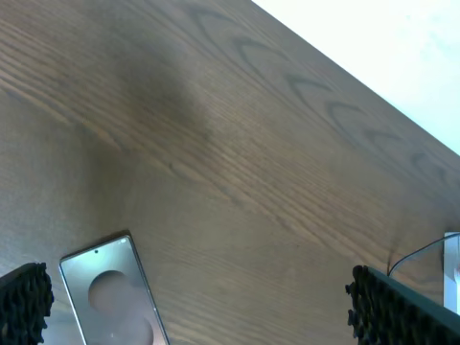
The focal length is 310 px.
The side of the gripper that the phone at x=102, y=271 is on is the left.
Only counting the approach direction, the phone at x=102, y=271 is forward of the fingertip plane by 18.6 centimetres.
